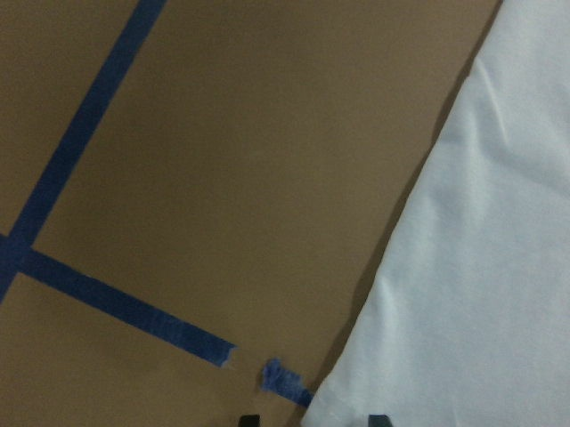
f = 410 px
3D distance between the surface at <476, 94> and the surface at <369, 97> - 47mm
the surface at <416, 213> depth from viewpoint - 174mm
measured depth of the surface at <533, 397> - 170mm
